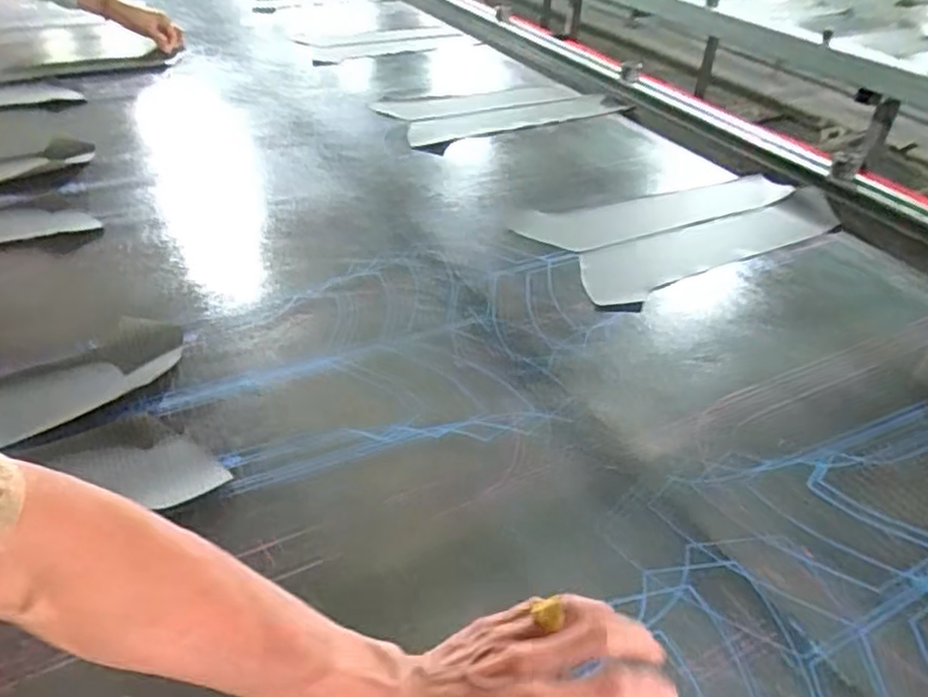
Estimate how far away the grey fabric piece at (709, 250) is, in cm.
83.0
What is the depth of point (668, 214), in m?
0.878
